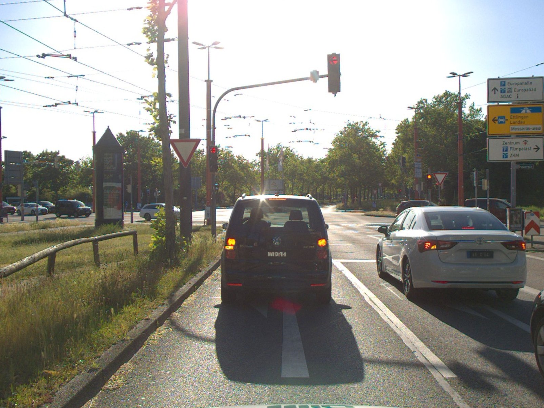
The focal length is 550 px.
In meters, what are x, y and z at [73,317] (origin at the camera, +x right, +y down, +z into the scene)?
(-2.03, 1.11, 5.65)

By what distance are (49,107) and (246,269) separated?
17285 mm

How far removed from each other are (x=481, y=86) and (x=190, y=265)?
1559cm

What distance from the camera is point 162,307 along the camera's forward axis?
732cm

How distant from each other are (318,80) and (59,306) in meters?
12.0

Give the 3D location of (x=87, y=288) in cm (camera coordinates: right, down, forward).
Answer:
(-260, 114, 780)

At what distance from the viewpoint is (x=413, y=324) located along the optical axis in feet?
23.0

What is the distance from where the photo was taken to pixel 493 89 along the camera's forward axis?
73.0 ft

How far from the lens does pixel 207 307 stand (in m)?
8.04

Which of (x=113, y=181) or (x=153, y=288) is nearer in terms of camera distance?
(x=153, y=288)

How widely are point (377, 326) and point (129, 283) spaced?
3.87 m

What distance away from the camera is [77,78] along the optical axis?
71.8ft

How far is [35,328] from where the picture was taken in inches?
214

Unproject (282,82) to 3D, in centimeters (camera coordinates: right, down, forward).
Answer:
(34, -370, 1751)

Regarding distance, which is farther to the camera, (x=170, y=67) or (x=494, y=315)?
(x=170, y=67)

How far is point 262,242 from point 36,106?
17.5 metres

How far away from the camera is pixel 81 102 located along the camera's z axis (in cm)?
2189

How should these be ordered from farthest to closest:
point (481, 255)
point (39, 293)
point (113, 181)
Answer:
point (113, 181), point (481, 255), point (39, 293)

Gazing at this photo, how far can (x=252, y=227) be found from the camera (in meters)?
9.73

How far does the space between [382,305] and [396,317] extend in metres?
1.01

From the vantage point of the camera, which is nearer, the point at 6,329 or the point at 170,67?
the point at 6,329

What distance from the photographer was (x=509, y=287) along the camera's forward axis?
8239 mm

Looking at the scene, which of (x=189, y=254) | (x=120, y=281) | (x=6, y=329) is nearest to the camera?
(x=6, y=329)
